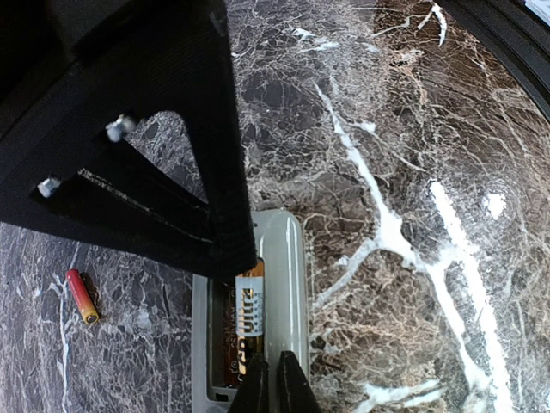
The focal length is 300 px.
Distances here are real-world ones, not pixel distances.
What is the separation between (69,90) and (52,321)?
0.214 m

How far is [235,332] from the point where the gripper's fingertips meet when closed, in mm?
20

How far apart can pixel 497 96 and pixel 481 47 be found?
0.044m

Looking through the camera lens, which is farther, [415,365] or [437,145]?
[437,145]

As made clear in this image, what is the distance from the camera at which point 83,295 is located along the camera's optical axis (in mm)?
157

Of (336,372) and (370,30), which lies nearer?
(336,372)

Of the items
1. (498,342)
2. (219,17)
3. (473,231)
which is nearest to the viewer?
(219,17)

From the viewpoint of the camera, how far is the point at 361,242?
121 mm

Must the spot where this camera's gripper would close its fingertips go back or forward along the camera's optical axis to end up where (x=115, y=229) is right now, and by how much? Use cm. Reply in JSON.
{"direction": "back", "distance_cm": 2.5}

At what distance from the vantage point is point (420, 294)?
103 millimetres

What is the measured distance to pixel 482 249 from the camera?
0.100 metres

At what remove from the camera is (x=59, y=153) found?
45mm

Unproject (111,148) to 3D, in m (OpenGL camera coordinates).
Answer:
(-0.048, 0.018, -0.081)

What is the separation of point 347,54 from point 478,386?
0.191m

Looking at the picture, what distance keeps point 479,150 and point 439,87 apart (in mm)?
44

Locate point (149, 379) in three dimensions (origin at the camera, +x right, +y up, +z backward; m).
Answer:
(-0.062, -0.090, -0.128)

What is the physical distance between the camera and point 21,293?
0.659ft

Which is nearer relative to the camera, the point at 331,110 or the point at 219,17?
the point at 219,17

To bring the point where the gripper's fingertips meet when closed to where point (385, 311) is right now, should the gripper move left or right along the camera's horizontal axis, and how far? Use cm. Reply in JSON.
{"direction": "right", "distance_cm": 4.4}

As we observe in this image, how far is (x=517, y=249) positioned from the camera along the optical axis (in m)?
0.093

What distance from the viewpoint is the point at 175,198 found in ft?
0.303

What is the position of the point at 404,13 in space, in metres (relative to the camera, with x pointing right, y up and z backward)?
(0.099, 0.141, -0.166)

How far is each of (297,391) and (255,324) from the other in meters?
0.035

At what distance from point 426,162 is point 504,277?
0.063 m

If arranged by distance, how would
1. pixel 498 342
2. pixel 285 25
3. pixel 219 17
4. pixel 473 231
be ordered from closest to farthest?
pixel 219 17 → pixel 498 342 → pixel 473 231 → pixel 285 25

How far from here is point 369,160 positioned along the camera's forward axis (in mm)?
134

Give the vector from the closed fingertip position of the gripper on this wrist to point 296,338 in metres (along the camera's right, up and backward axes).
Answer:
(0.008, 0.007, -0.007)
